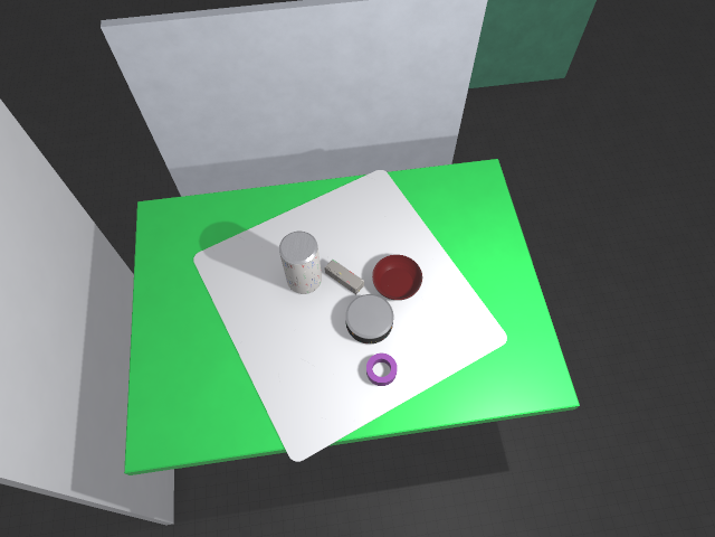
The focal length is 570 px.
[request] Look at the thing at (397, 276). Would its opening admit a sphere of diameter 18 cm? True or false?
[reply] false
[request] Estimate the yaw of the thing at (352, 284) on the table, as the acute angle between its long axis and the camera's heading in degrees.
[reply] 51°
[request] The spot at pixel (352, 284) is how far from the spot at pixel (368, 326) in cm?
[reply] 9 cm
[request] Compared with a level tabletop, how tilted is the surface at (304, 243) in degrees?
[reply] 0°
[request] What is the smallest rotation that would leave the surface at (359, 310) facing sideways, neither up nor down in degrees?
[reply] 90°
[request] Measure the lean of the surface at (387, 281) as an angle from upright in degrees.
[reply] 89°
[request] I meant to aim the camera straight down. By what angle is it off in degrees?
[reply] 28°
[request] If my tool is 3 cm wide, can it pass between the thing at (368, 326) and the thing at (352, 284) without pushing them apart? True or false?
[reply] false
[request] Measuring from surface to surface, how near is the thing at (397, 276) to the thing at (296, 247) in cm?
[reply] 9 cm
